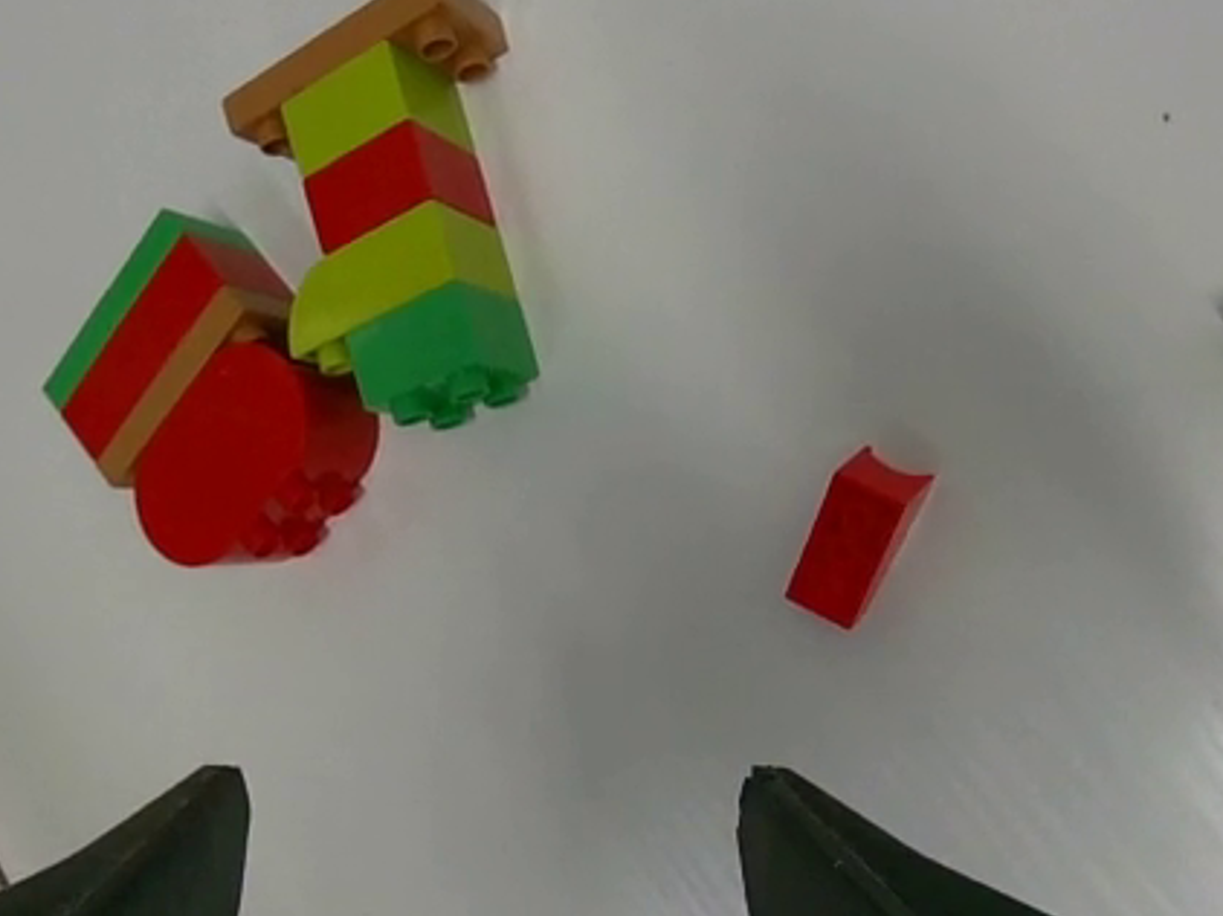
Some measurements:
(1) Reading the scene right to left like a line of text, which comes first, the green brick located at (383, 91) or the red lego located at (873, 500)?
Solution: The red lego.
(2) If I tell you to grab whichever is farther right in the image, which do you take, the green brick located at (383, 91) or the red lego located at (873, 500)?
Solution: The red lego.
